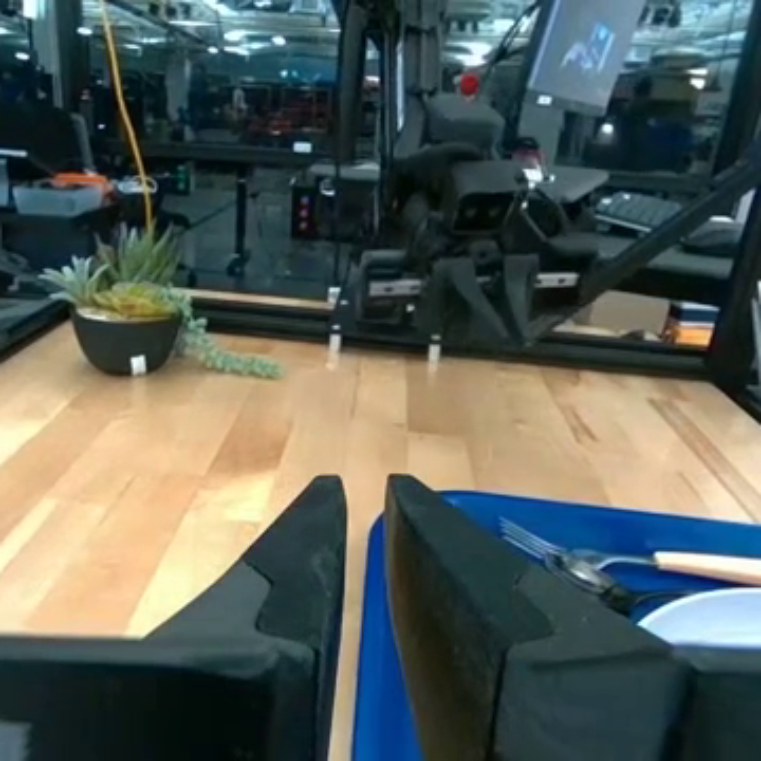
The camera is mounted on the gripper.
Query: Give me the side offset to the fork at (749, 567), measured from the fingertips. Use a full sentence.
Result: To line the gripper up with the fork at (749, 567), it needs to move 0.255 m right.
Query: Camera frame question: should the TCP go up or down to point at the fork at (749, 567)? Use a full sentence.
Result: For the jaws to point directly at the fork at (749, 567), the camera frame direction is down.
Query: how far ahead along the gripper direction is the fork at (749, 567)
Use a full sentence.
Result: Only counting the approach direction, the fork at (749, 567) is forward of the fingertip plane by 0.244 m.
